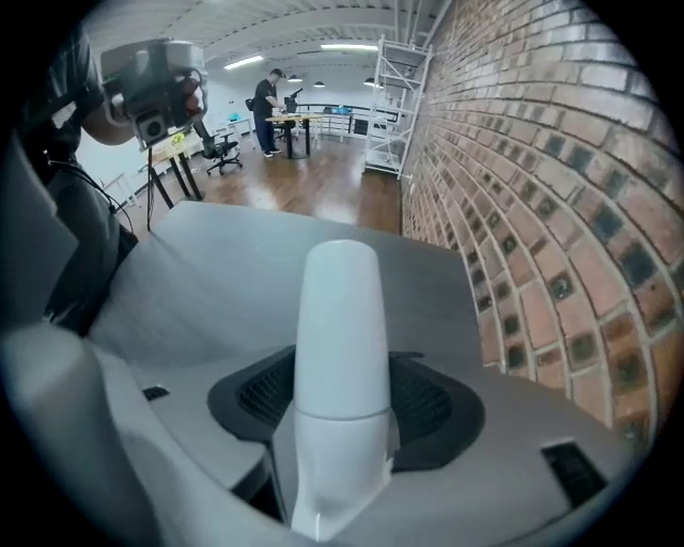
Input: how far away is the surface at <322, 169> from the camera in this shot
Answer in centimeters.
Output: I'd say 225 cm.
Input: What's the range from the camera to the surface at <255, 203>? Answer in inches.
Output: Estimated at 65 in.
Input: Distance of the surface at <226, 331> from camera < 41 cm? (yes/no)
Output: yes
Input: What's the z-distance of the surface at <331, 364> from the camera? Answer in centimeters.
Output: About 8 cm from the camera.
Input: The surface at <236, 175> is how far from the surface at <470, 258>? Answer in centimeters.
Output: Roughly 303 cm in a straight line.
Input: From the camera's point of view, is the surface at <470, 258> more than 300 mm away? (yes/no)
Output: yes
